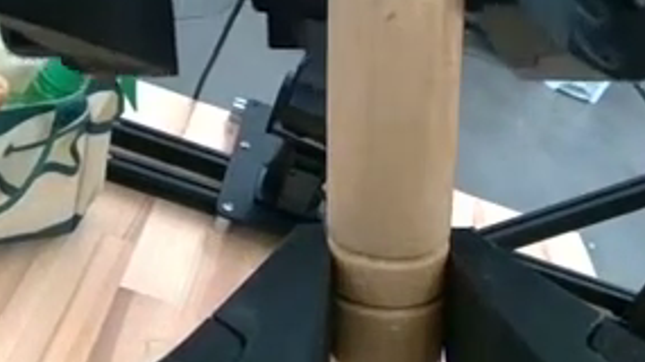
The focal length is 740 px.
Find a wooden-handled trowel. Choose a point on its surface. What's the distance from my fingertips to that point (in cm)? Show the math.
Where the fingertips would meet: at (388, 268), depth ≈ 11.0 cm
Wooden-handled trowel: at (399, 66), depth ≈ 8.9 cm
Ahead = object depth - fingertip depth = 8.9 - 11.0 = -2.1 cm
Right of the fingertips ≈ -0.1 cm
Down from the fingertips ≈ -2.8 cm
Total distance = sqrt(ahead^2 + right^2 + down^2) = sqrt((-2.1)^2 + (-0.1)^2 + (-2.8)^2) = 3.5 cm
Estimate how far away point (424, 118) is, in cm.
9.1
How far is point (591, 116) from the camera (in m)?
3.723
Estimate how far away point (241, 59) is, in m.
3.011
